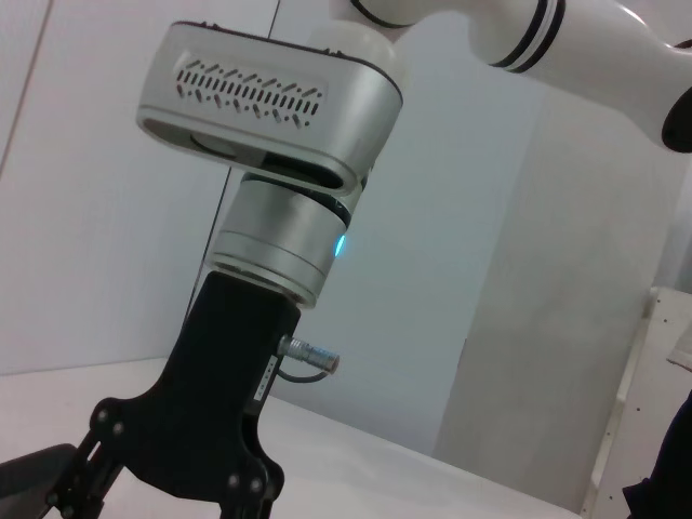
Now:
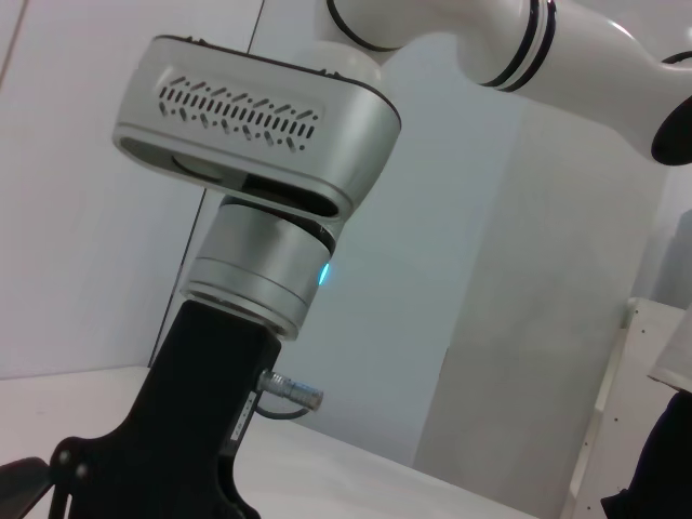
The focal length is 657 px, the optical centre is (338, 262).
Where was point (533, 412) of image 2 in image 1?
[553, 402]
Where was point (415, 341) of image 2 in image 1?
[433, 329]
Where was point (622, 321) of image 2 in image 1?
[644, 311]
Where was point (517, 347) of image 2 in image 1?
[537, 337]
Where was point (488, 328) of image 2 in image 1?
[507, 318]
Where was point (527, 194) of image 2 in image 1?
[546, 183]
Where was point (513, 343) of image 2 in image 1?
[532, 333]
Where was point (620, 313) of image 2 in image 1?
[641, 302]
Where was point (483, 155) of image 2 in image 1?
[501, 143]
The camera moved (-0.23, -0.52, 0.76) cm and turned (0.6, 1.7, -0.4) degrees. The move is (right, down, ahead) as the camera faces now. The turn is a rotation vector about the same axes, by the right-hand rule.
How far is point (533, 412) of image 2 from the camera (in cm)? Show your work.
Same point in image 1: (553, 402)
Lens distortion: small
With the camera's turn undone = (553, 402) rotated by (-0.6, -1.7, 0.4) degrees = (531, 409)
Shift in y = 409 - 412 = -3 px, too small to triangulate
Estimated depth ≈ 177.7 cm
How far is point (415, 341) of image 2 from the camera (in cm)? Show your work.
Same point in image 1: (433, 329)
Lens distortion: small
With the camera's turn undone = (433, 329) rotated by (-0.6, -1.7, 0.4) degrees = (413, 336)
Shift in y = 336 - 341 = -5 px, too small to triangulate
Estimated depth ≈ 90.8 cm
